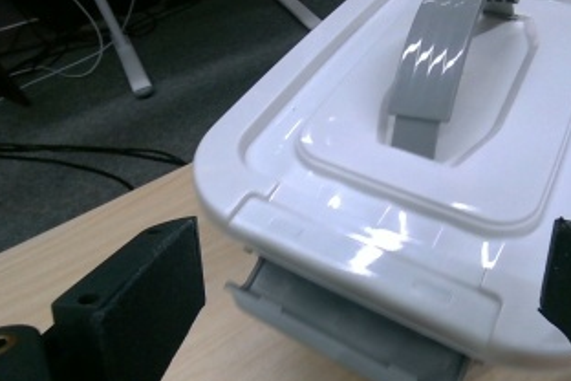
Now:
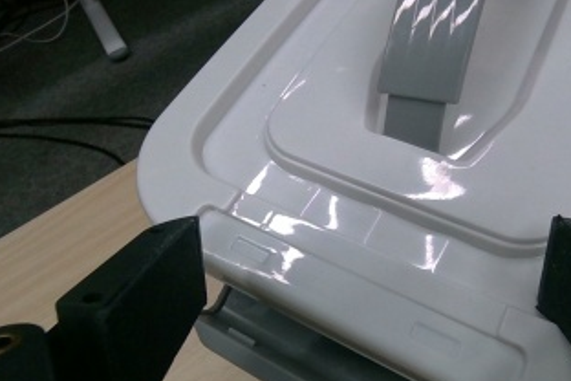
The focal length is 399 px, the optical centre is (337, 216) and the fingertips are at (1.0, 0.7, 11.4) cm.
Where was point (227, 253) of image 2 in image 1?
[266, 230]
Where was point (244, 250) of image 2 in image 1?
[280, 227]
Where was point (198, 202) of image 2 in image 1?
[244, 191]
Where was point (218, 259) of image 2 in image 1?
[258, 234]
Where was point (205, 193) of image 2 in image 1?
[250, 184]
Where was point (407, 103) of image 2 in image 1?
[410, 122]
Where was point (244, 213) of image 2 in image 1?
[280, 200]
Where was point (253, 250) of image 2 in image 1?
[288, 227]
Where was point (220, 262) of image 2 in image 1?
[260, 237]
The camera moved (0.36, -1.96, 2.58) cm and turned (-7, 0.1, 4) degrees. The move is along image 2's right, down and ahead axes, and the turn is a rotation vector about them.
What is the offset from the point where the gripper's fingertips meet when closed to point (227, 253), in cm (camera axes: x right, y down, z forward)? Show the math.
In image 1: (266, 230)
Lens distortion: small
Corrected for the turn = (266, 230) rotated by (7, -0.1, -4) degrees = (265, 186)
Disparity in y = 186 - 253 = -67 px
Pixels from centre = 186 - 216 = -30 px
Depth = (focal length × move down - pixels from centre × move ahead) / disparity = (399 × (-1.96) - (-30) × 2.58) / (-67) = (-782.04 - (-77.4)) / (-67) = -704.64 / (-67) = 10.5 cm
Right of the camera = (x - centre x) × depth / focal length = (227 - 337) × 10.5 / 399 = -2.9 cm
Down from the camera = (y - centre y) × depth / focal length = (253 - 216) × 10.5 / 399 = 1.0 cm
From the fingertips = (right, down, depth) - fingertips = (-2.9, 1.0, 10.5) - (1.0, 0.7, 11.4) = (-3.9, 0.3, -0.9) cm
If I closed now, would that point be between the fingertips? maybe
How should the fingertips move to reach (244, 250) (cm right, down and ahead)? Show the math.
In image 1: (280, 227)
Lens distortion: small
Corrected for the turn = (280, 227) rotated by (7, -0.1, -4) degrees = (278, 182)
Disparity in y = 182 - 250 = -68 px
Pixels from centre = 182 - 216 = -34 px
Depth = (focal length × move down - pixels from centre × move ahead) / disparity = (399 × (-1.96) - (-34) × 2.58) / (-68) = (-782.04 - (-87.72)) / (-68) = -694.32 / (-68) = 10.2 cm
Right of the camera = (x - centre x) × depth / focal length = (244 - 337) × 10.2 / 399 = -2.4 cm
Down from the camera = (y - centre y) × depth / focal length = (250 - 216) × 10.2 / 399 = 0.9 cm
From the fingertips = (right, down, depth) - fingertips = (-2.4, 0.9, 10.2) - (1.0, 0.7, 11.4) = (-3.4, 0.2, -1.2) cm
If I closed now, would that point be between the fingertips? maybe
